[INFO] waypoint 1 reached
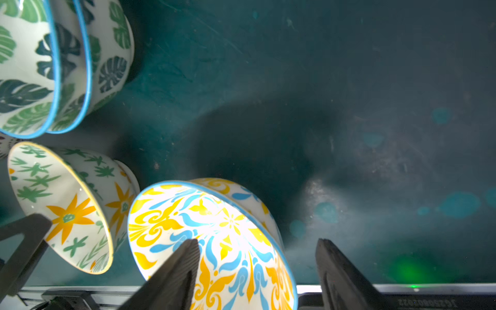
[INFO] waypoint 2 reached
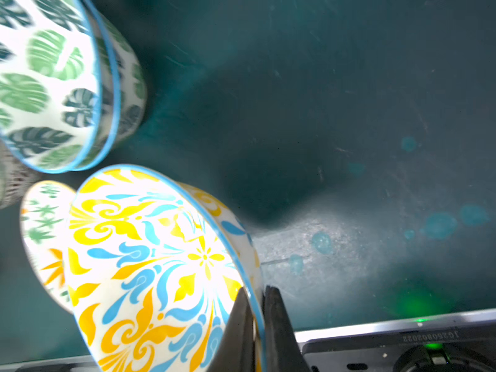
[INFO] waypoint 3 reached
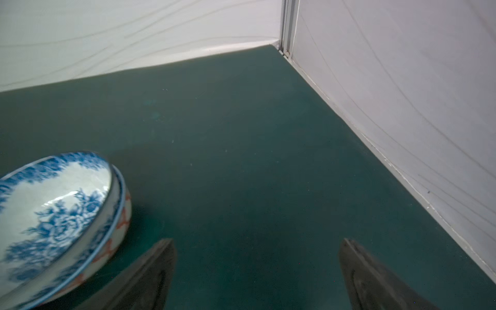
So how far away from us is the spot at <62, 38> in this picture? 35.1 centimeters
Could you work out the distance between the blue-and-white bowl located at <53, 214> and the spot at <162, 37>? 38.5 centimeters
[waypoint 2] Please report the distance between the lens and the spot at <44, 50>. 16.9 centimeters
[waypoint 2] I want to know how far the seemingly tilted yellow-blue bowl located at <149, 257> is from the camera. 14.1 centimeters
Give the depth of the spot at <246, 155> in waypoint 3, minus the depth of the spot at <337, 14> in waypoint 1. 16.5 centimeters
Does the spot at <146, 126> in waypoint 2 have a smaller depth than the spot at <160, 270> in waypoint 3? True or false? false
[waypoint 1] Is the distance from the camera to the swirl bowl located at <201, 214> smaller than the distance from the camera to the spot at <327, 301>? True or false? false
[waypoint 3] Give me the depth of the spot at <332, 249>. 19.3 centimeters
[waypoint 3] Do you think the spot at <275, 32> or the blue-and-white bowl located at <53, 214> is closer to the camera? the blue-and-white bowl located at <53, 214>
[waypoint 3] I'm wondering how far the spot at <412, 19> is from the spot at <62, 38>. 59.7 centimeters
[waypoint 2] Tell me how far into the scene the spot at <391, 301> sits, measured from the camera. 15.6 centimeters
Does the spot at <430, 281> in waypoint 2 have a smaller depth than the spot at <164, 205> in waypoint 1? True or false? false
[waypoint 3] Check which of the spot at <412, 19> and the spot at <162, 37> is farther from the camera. the spot at <162, 37>
